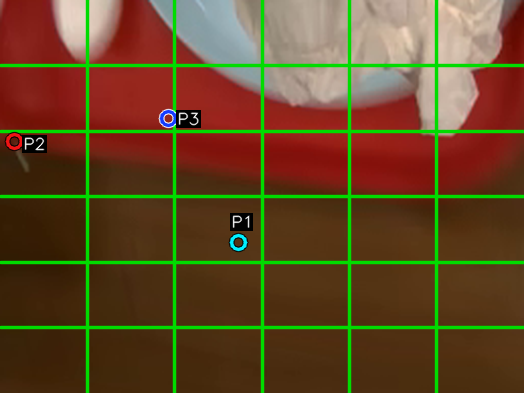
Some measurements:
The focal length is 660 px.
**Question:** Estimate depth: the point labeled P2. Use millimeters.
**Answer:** Maybe 356 mm.

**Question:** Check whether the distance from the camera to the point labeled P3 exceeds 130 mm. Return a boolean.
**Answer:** True

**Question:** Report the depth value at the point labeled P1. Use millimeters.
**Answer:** Somewhere near 348 mm.

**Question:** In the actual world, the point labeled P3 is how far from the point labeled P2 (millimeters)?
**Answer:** My estimate is 80 mm.

